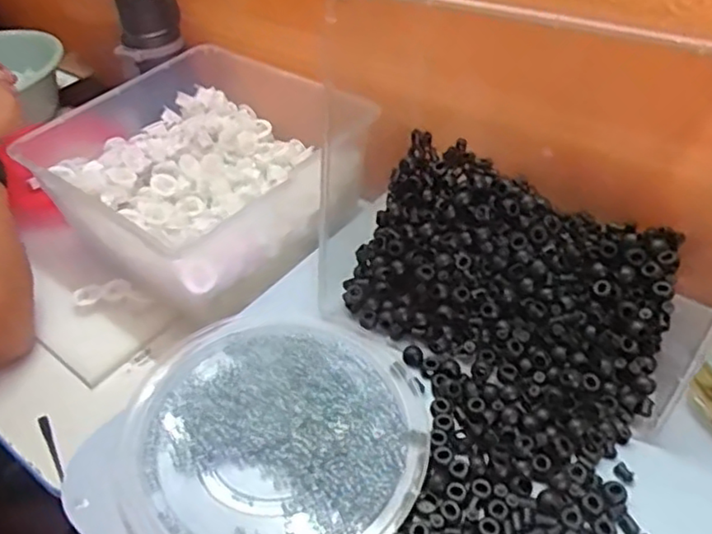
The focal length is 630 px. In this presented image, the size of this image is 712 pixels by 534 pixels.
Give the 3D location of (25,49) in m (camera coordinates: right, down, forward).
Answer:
(-0.607, -0.399, 1.149)

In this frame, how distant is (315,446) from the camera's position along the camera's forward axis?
482mm

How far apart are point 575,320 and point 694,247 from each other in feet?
0.381

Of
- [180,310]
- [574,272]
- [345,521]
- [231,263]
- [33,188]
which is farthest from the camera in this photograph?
[33,188]

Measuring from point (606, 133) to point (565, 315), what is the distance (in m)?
0.186

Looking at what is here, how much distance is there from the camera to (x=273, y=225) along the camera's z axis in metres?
0.655

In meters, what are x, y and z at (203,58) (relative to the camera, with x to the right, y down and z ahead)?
(-0.202, -0.278, 0.838)

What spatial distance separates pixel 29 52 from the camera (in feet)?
3.777

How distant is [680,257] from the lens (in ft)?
1.773

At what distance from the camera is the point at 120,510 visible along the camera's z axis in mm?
471

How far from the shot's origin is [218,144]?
2.751 feet

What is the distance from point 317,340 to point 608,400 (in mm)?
245

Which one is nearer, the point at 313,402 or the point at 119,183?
the point at 313,402

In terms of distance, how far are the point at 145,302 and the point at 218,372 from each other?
0.198 metres

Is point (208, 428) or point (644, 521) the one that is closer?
point (644, 521)

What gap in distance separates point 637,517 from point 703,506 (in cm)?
5.3

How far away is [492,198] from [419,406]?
7.95 inches

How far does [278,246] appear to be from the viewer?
0.678 metres

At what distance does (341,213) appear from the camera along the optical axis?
0.799 m

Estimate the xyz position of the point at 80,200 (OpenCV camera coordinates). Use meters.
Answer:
(-0.293, -0.070, 0.667)

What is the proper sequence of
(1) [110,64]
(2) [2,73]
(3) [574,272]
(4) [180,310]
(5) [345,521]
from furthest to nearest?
(1) [110,64]
(2) [2,73]
(4) [180,310]
(3) [574,272]
(5) [345,521]

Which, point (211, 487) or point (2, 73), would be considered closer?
point (211, 487)

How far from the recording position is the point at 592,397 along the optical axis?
0.510 metres
